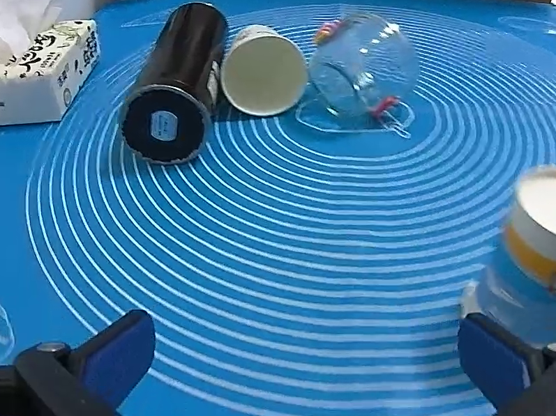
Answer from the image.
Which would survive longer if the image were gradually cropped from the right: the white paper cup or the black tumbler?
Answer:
the black tumbler
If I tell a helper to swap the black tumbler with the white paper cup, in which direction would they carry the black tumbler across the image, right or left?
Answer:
right
